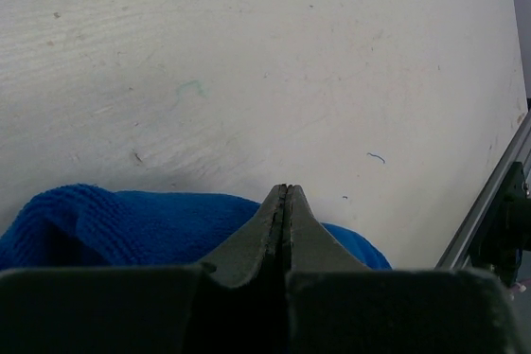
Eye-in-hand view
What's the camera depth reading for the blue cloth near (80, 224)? 4.4 inches
